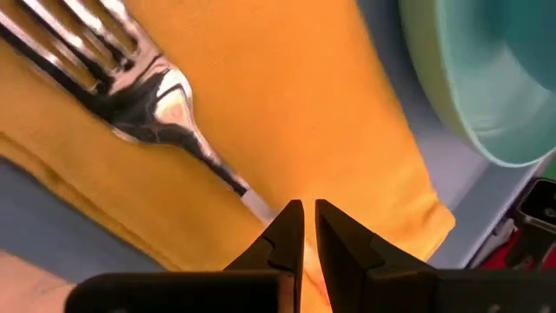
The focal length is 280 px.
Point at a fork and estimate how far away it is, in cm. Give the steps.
Pixel: (140, 96)
Endpoints: (118, 136), (176, 67)
Size in pixels = √((176 - 118)² + (136 - 67)²) = 90 px
Real size ≈ 2.7 cm
Distance = focal length × real size / size in pixels = 280 × 2.7 / 90 = 8.4 cm
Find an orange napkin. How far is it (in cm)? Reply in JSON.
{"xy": [300, 114], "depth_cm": 11.3}
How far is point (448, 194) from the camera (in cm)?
20.6
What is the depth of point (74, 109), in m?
0.08
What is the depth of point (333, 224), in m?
0.08
